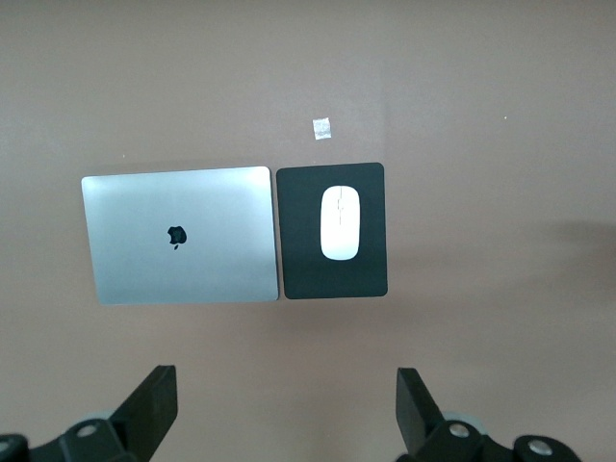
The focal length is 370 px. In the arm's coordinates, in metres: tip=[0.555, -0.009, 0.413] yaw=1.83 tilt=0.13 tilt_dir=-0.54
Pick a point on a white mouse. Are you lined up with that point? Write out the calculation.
White mouse: pixel (339, 221)
Going straight down, the gripper lands at: (328, 228)
Gap right in the image ≈ 0.016 m
Gap up in the image ≈ 0.010 m
Image right, in the arm's axes = (cos(yaw), sin(yaw)) = (cos(1.83), sin(1.83)) = (-0.256, 0.967)
Image up, in the arm's axes = (-sin(yaw), cos(yaw)) = (-0.967, -0.256)
Move = gap right × image right + gap up × image up = 0.016 × (-0.256, 0.967) + 0.010 × (-0.967, -0.256) = (-0.014, 0.013) m
Target = tip + move = (0.555, -0.009) + (-0.014, 0.013) = (0.541, 0.004) m
Distance to move = √((-0.014)² + 0.013²) = 0.019 m
Lined up (within 0.02 m)? 0.019 < 0.02, so yes
